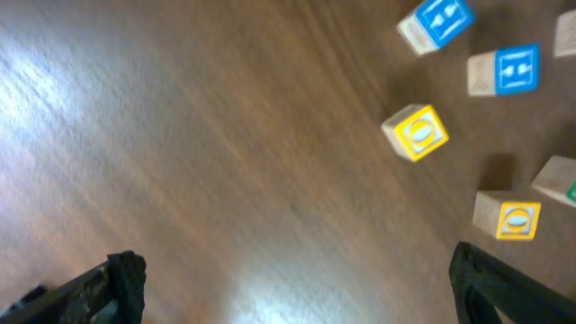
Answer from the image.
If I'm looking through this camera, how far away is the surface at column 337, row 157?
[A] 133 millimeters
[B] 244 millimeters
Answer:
[B] 244 millimeters
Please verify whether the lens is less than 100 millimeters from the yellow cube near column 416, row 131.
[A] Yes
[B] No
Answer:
[B] No
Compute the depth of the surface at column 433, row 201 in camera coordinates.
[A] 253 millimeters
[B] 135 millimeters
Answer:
[A] 253 millimeters
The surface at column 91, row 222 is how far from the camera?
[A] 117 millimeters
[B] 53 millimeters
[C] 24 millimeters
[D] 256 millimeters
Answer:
[D] 256 millimeters
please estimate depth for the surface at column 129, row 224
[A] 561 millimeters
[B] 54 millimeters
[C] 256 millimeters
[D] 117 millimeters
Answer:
[C] 256 millimeters
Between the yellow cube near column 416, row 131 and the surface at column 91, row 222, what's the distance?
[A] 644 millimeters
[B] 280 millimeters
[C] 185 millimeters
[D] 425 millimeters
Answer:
[B] 280 millimeters
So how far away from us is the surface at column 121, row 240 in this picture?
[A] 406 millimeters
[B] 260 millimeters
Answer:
[B] 260 millimeters
